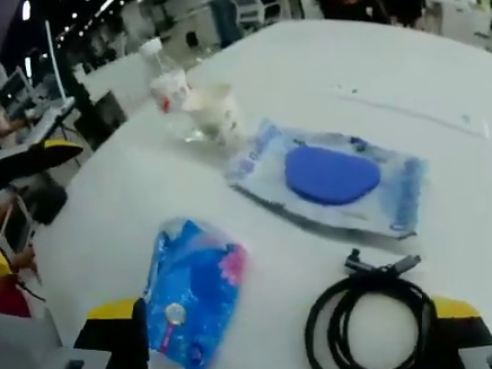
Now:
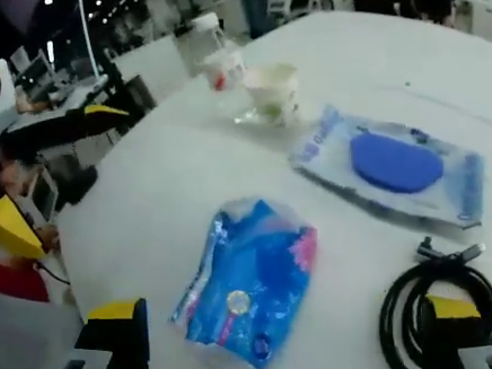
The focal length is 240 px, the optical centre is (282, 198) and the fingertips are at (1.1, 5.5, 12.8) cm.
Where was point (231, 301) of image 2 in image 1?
[169, 313]
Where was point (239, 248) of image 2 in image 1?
[174, 265]
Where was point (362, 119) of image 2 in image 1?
[299, 131]
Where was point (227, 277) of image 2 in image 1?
[165, 291]
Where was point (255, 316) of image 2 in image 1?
[190, 327]
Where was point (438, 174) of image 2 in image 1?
[374, 183]
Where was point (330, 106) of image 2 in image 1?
[266, 121]
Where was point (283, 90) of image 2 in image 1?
[218, 111]
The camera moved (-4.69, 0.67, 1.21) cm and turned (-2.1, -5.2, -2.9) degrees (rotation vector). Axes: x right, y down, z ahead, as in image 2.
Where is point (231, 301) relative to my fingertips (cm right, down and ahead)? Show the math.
In image 1: (169, 313)
Lens distortion: too large to triangulate
Depth ≈ 17.6 cm
Right of the camera ≈ -4.1 cm
Down from the camera ≈ 8.3 cm
From the fingertips = (right, down, depth) - fingertips = (-4.1, 8.3, 17.6) - (1.1, 5.5, 12.8) = (-5.2, 2.8, 4.8) cm
Would the fingertips close on that exact spot? no
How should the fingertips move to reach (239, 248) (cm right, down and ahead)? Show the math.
In image 1: (174, 265)
Lens distortion: too large to triangulate
Depth ≈ 18.9 cm
Right of the camera ≈ -3.4 cm
Down from the camera ≈ 4.1 cm
From the fingertips = (right, down, depth) - fingertips = (-3.4, 4.1, 18.9) - (1.1, 5.5, 12.8) = (-4.5, -1.4, 6.1) cm
Would the fingertips close on that exact spot? no
